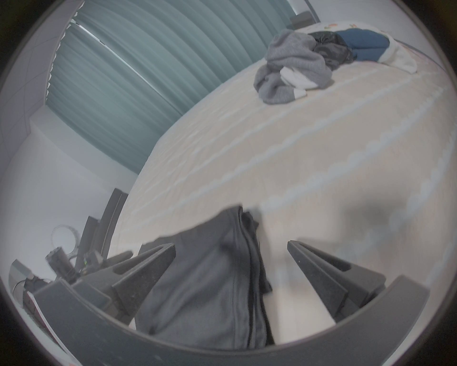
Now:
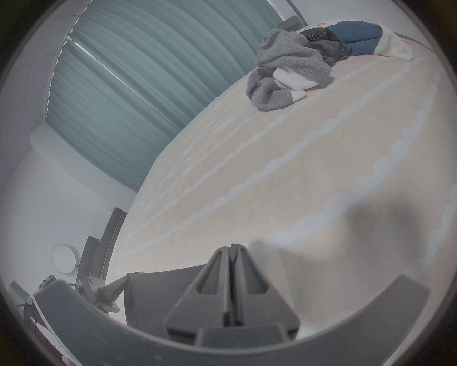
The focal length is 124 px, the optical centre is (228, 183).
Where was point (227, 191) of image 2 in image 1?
[234, 168]
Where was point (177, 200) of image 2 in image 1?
[186, 177]
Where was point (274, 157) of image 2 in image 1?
[273, 144]
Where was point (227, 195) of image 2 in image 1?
[234, 172]
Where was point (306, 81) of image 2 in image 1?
[308, 82]
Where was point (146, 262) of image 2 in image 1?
[154, 233]
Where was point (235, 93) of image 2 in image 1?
[242, 82]
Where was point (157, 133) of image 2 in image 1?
[160, 115]
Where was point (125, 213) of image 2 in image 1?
[125, 194]
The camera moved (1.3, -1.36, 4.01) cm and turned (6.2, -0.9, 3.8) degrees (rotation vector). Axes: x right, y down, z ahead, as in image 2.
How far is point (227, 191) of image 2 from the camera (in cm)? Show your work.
Match in image 1: (234, 168)
Lens distortion: small
With the camera's turn undone = (234, 168) rotated by (-6.2, 0.9, -3.8) degrees = (235, 181)
Disparity in y = 181 - 191 = -10 px
Pixels from centre = 181 - 183 = -2 px
Depth = (focal length · move down - pixels from centre · move ahead) / disparity = (124 · (-1.36) - (-2) · 4.01) / (-10) = (-168.64 - (-8.02)) / (-10) = -160.62 / (-10) = 16.1 cm
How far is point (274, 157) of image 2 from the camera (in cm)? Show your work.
Match in image 1: (273, 144)
Lens distortion: small
With the camera's turn undone = (273, 144) rotated by (-6.2, 0.9, -3.8) degrees = (272, 155)
Disparity in x = 272 - 274 = -2 px, too small to triangulate
Estimated depth ≈ 14.3 cm
